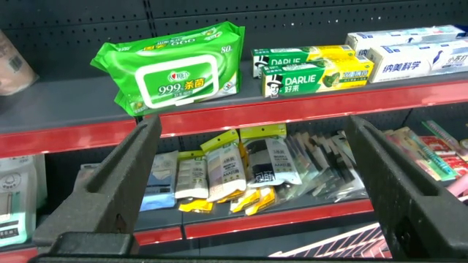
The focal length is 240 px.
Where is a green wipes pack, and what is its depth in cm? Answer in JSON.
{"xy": [174, 69], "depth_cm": 34.2}
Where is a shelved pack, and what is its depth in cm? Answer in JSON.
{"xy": [405, 61], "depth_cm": 42.0}
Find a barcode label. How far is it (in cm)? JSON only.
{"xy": [15, 63], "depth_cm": 43.3}
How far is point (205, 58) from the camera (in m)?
0.353
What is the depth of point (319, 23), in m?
0.642
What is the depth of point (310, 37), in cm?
65.8
